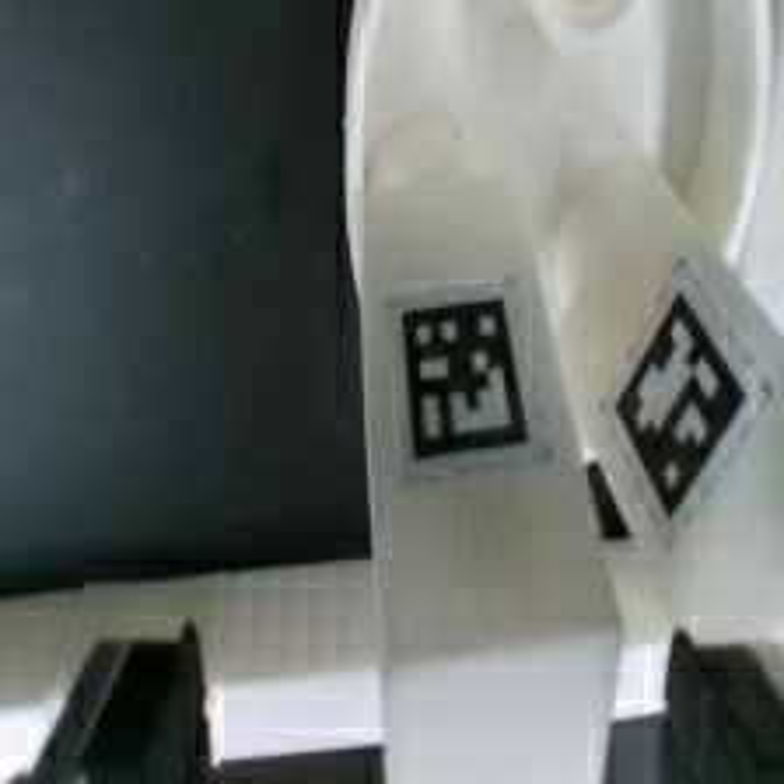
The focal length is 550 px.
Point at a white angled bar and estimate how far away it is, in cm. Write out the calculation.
Location: (498, 617)
Opposite edges: (372, 490), (581, 477)
Apparent size = sqrt((581 - 372)^2 + (490 - 477)^2) = 209 px
Real size: about 3.5 cm
Distance = focal length * real size / apparent size = 550 * 3.5 / 209 = 9.2 cm
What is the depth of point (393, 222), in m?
0.120
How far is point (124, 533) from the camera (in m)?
0.189
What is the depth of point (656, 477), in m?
0.121
